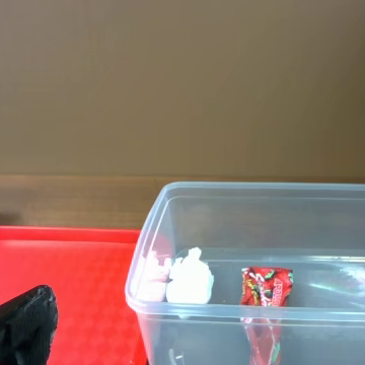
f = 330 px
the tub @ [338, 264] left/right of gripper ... right
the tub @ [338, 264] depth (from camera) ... 0.392m
